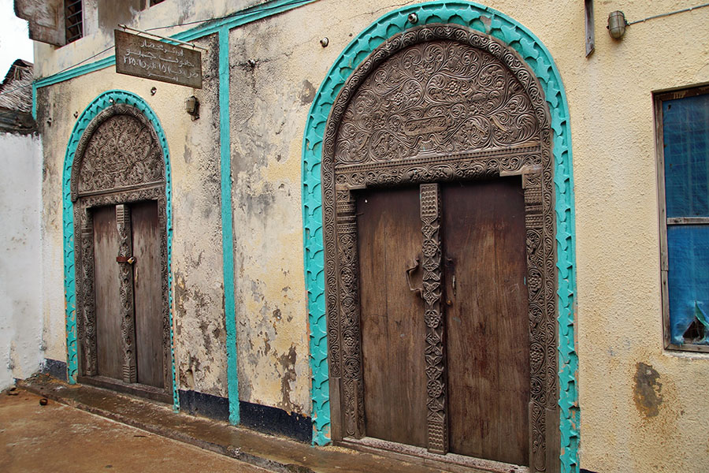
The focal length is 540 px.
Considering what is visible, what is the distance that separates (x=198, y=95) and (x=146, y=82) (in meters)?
0.84

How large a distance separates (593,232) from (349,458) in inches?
91.3

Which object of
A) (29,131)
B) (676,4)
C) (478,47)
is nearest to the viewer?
(676,4)

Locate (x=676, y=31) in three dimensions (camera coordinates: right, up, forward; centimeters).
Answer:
(168, 107, 281)

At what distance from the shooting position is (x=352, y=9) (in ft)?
12.9

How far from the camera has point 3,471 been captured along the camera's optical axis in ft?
13.4

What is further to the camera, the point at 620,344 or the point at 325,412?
the point at 325,412

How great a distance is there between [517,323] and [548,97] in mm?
1426

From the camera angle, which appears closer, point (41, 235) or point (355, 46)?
point (355, 46)

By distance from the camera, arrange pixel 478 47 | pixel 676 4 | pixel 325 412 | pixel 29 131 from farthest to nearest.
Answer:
pixel 29 131
pixel 325 412
pixel 478 47
pixel 676 4

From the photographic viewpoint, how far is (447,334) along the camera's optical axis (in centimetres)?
378

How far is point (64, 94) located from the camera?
20.4 feet

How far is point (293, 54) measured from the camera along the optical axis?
4258mm

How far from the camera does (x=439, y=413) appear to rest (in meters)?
3.73

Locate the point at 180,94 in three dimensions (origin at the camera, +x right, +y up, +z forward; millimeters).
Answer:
(-1647, 1341, 5098)

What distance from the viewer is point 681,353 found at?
2.86 metres

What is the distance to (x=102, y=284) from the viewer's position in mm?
6109

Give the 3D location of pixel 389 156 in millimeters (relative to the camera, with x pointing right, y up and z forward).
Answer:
(250, 571, 3838)

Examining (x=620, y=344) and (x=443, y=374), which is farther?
(x=443, y=374)

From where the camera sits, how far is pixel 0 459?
4.29 meters

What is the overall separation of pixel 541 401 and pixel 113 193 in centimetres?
476

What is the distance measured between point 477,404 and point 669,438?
1.15 m

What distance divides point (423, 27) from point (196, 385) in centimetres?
366
